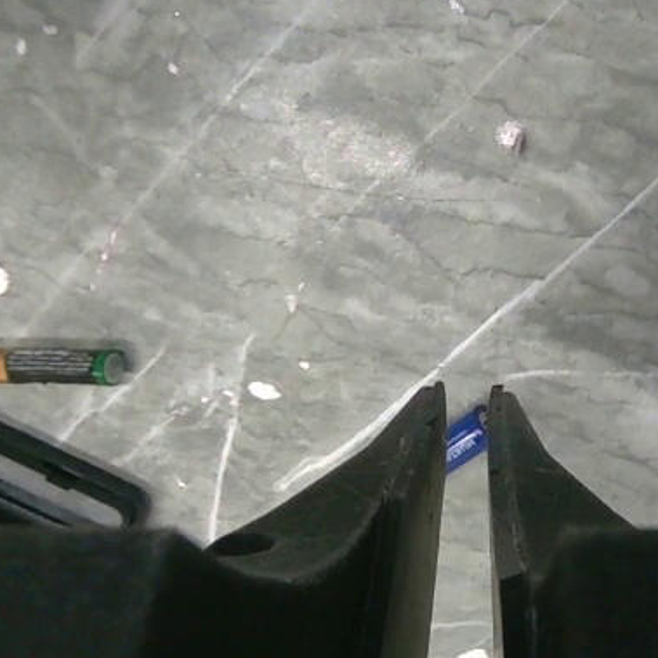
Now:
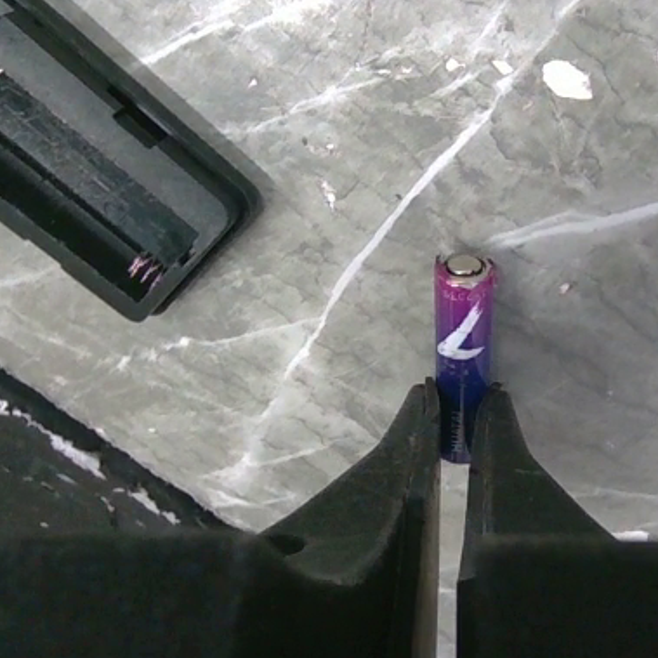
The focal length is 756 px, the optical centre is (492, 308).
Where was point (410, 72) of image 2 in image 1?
[186, 409]
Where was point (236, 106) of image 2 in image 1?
[114, 449]
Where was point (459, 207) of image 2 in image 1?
[249, 471]
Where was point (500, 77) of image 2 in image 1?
[230, 398]
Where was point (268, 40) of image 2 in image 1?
[112, 413]
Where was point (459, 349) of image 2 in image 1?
hidden
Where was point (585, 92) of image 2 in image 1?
[276, 394]
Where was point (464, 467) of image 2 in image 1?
on the gripper
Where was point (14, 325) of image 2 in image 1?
hidden
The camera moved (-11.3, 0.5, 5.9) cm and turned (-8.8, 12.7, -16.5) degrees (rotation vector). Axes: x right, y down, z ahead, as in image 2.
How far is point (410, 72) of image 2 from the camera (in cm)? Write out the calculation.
Match in image 1: (186, 409)
Lens distortion: small
Without the rotation = (186, 409) rotated by (8.8, -12.7, 16.5) degrees = (-32, 170)
Shift in x = -32 - 410 = -442 px
Pixels from centre = -32 - 492 = -524 px
Depth = (focal length * move right - pixels from centre * move ahead) / shift = (756 * (-11.3) - (-524) * 5.9) / (-442) = (-8542.8 - (-3091.6)) / (-442) = -5451.2 / (-442) = 12.3 cm
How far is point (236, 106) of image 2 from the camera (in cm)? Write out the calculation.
Match in image 1: (114, 449)
Lens distortion: small
Without the rotation = (114, 449) rotated by (8.8, -12.7, 16.5) degrees = (-133, 189)
Shift in x = -133 - 236 = -369 px
Pixels from centre = -133 - 492 = -625 px
Depth = (focal length * move right - pixels from centre * move ahead) / shift = (756 * (-11.3) - (-625) * 5.9) / (-369) = (-8542.8 - (-3687.5)) / (-369) = -4855.3 / (-369) = 13.2 cm
